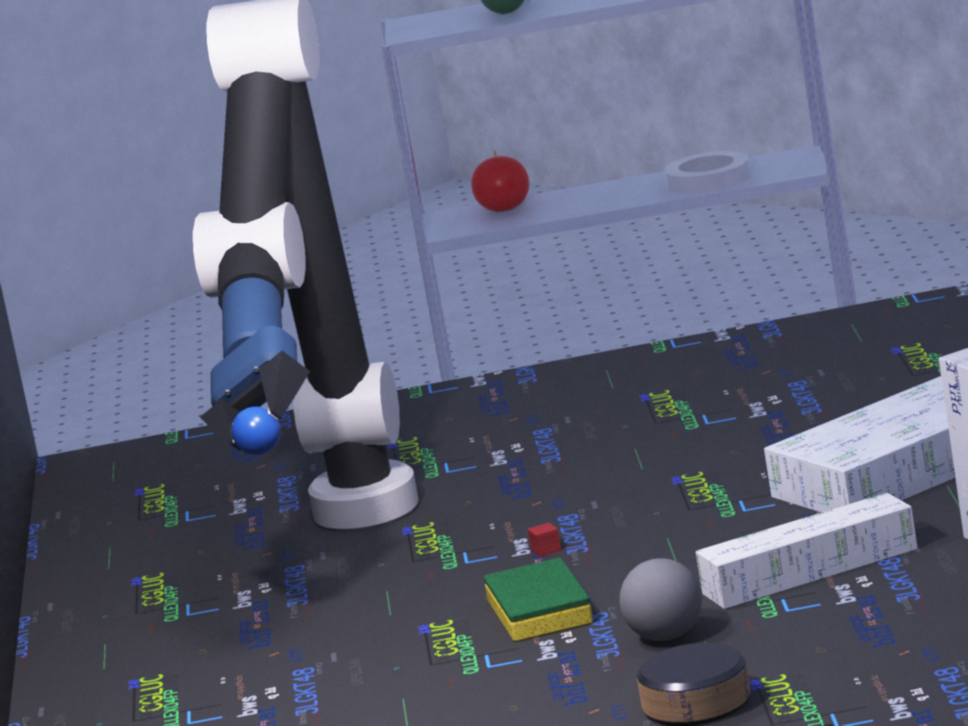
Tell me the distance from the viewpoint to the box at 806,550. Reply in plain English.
Along the camera's viewing axis, the box at 806,550 is 3.17 m out.
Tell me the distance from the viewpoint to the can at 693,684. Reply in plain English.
Along the camera's viewing axis, the can at 693,684 is 2.93 m out.
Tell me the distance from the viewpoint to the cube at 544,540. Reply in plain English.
Along the camera's viewing axis, the cube at 544,540 is 3.34 m out.
